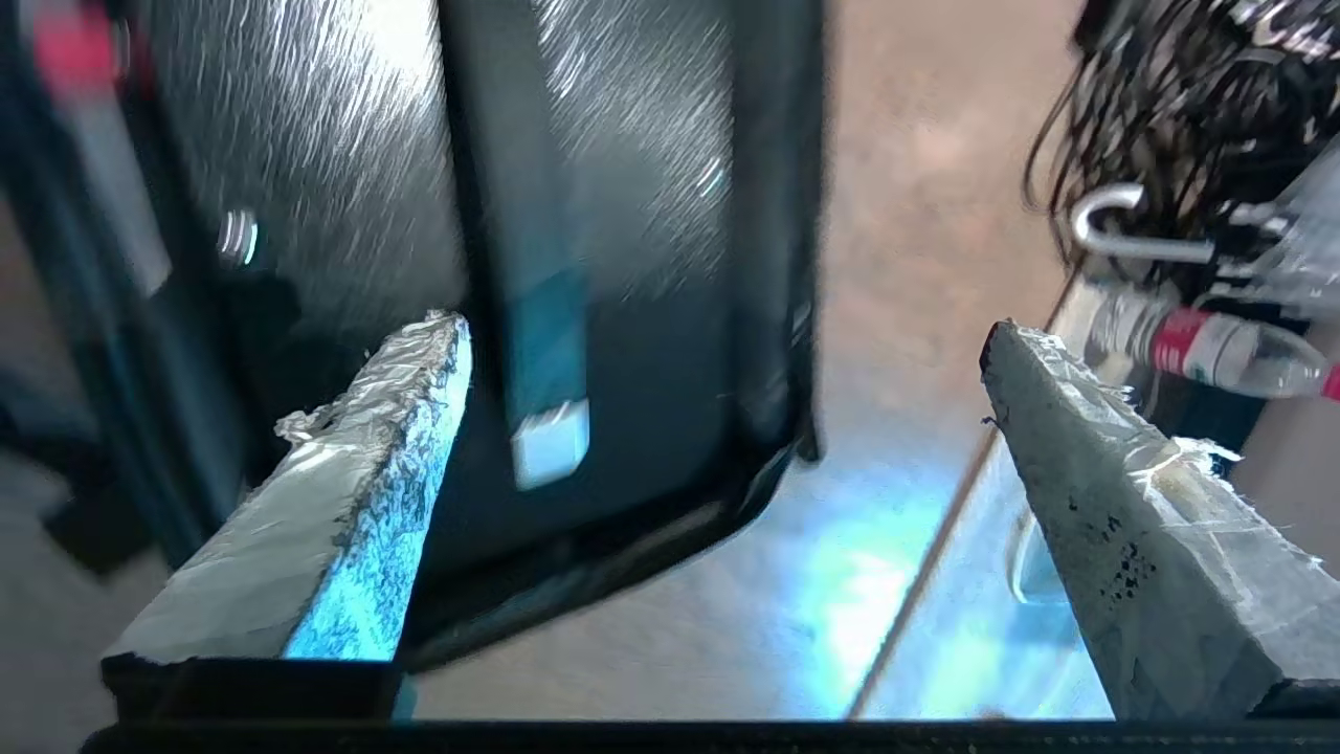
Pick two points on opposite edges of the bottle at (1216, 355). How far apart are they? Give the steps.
True span ≈ 6.4 cm
Edges: (1209, 383), (1228, 315)
Apparent span = √((1228 - 1209)² + (383 - 315)²) = 71 px
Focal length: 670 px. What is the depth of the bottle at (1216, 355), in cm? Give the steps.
Distance from the camera = focal length × true span / apparent span = 670 × 6.4 / 71 = 60.4 cm
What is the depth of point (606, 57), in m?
0.21
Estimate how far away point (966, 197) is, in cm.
53.9
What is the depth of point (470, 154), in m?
0.19
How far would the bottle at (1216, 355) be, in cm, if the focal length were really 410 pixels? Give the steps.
Distance from the camera = focal length × true span / apparent span = 410 × 6.4 / 71 = 37.0 cm
